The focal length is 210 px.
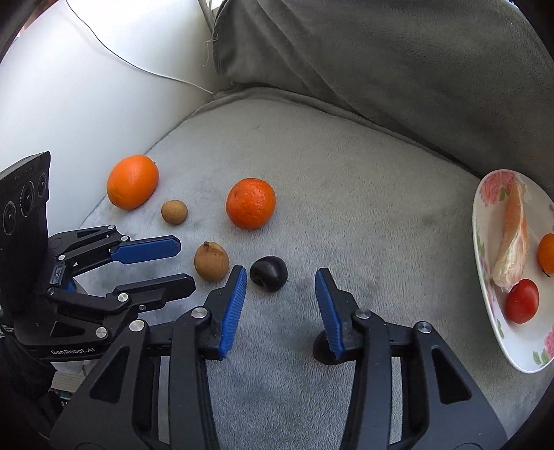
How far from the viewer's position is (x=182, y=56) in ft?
0.879

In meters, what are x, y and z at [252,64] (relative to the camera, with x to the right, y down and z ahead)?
(-0.039, -0.236, 0.264)

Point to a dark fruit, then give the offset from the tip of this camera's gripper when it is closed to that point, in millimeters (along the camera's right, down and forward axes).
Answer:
[323,349], offset (24, 35, -30)

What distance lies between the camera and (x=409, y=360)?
57 millimetres

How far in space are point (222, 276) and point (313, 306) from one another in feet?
0.218

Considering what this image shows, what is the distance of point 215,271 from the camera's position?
0.141m

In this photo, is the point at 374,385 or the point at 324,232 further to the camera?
the point at 324,232

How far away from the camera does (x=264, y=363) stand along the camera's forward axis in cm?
11.2

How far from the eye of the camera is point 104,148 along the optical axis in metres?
0.256

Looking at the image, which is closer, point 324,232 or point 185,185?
point 324,232

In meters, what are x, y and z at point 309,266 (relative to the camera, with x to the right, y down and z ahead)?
(0.021, 0.033, 0.144)

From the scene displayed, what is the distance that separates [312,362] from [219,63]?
1.317 ft

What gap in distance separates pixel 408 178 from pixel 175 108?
38.2 cm

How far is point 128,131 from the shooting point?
0.910ft

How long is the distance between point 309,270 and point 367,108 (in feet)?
0.626

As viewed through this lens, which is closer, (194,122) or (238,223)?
(238,223)

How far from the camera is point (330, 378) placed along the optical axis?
0.323 ft

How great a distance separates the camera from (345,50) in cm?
15.6
